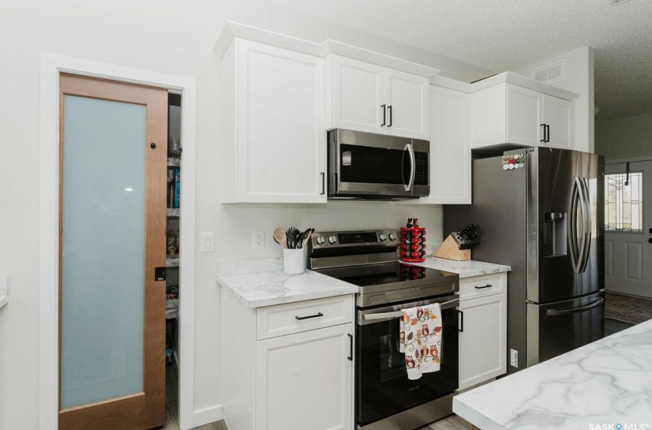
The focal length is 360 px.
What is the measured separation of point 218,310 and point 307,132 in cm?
123

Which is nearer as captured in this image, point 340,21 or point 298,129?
point 298,129

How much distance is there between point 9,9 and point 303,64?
4.77 ft

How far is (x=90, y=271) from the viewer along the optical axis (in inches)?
77.5

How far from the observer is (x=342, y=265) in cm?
248

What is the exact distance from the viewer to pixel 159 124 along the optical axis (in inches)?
83.1

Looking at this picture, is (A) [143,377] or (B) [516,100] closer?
(A) [143,377]

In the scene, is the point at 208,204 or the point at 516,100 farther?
the point at 516,100

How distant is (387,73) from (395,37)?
76cm

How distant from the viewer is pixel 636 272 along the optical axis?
5309 mm

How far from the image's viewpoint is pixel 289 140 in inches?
81.9

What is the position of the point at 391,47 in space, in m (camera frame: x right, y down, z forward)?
(0.53, -1.36, 2.92)

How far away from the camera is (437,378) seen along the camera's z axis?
7.13 ft

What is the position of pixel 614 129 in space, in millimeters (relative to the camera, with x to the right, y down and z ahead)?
(4502, -1337, 5613)

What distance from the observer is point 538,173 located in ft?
8.02

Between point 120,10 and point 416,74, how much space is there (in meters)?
1.81

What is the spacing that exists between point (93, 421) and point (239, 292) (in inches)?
45.3

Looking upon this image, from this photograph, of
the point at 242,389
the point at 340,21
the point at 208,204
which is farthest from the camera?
the point at 340,21

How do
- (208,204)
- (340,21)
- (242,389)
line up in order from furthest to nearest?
(340,21)
(208,204)
(242,389)

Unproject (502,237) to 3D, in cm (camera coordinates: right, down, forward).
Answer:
(129, 17, 264)

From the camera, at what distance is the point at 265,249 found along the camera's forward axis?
239cm

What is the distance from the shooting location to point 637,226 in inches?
208

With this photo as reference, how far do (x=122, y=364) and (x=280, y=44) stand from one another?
2.04 metres
